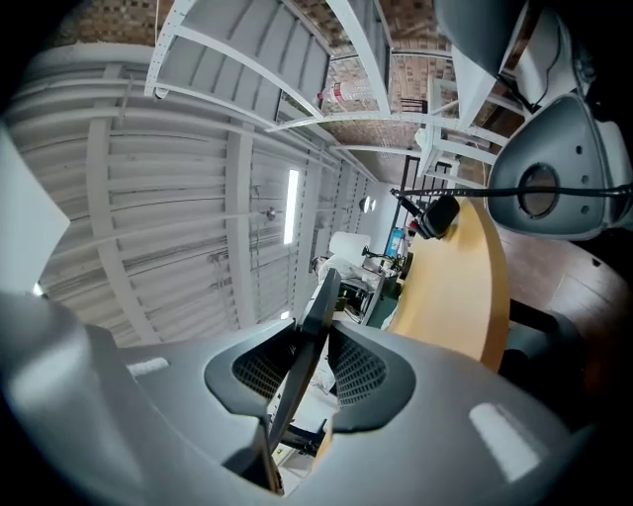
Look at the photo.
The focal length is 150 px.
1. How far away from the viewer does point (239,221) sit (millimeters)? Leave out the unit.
1931
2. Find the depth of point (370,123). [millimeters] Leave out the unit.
1719
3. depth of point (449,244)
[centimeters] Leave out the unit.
22.9
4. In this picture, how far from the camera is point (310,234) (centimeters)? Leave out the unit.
384.3
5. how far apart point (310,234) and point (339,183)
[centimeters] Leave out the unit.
196.7
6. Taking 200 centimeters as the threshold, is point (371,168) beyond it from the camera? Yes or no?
Yes.
